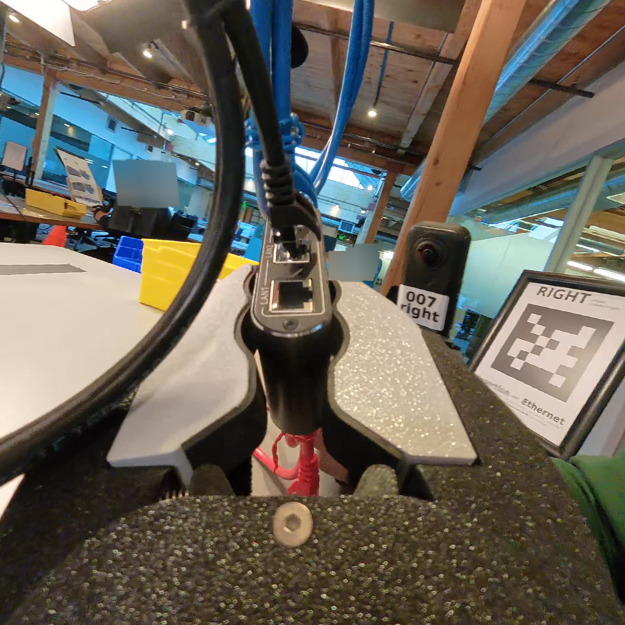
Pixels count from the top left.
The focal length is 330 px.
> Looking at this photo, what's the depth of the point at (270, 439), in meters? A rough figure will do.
0.29 meters
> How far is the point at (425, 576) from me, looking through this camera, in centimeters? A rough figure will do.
5 centimeters
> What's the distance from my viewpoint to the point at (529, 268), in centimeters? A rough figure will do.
333 centimeters
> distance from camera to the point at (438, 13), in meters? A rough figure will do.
1.77 meters
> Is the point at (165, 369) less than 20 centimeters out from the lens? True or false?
true
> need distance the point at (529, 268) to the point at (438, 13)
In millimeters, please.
2413 millimeters
